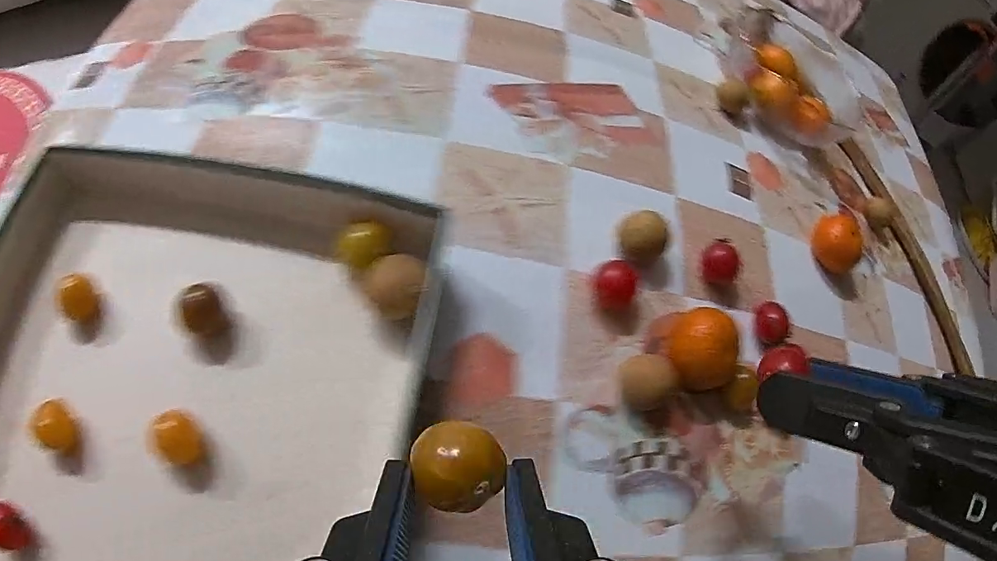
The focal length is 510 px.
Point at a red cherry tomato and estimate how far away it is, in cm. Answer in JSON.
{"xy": [613, 281], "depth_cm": 21.6}
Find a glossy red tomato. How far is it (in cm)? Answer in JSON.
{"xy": [769, 318], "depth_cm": 22.8}
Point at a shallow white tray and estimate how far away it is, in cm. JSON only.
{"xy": [301, 415], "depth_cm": 18.9}
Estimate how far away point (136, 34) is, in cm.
24.9
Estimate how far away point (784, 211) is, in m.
0.278
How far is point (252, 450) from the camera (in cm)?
18.0
